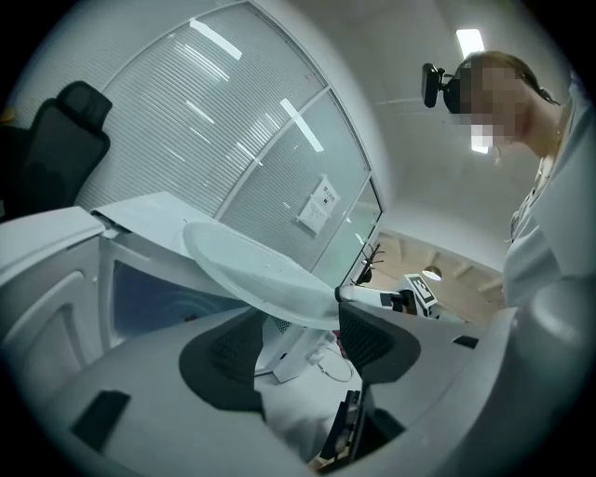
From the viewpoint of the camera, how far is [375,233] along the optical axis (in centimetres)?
212.7

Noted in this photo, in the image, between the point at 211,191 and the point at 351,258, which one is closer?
the point at 211,191

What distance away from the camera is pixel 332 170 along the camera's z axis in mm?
1187

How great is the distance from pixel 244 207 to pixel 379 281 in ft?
15.08

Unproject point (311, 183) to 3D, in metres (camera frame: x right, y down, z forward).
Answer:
(0.104, -0.437, 1.106)

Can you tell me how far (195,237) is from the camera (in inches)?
5.81

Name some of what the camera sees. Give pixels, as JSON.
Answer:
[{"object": "plate", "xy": [252, 265]}]

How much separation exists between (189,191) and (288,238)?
2.543 feet

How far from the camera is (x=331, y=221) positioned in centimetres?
140.2

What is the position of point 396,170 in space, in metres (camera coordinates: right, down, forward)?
(1.626, -1.109, 1.942)

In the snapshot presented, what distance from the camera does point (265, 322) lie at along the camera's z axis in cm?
29.4

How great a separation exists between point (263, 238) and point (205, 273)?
2.985 ft

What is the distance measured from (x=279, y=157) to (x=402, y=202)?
7.694ft

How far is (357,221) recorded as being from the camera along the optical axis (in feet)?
5.73

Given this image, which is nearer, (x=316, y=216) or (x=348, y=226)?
(x=316, y=216)

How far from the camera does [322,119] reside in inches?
37.30

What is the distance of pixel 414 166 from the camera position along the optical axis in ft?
6.81

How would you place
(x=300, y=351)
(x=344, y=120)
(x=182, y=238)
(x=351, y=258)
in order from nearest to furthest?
(x=182, y=238), (x=300, y=351), (x=344, y=120), (x=351, y=258)
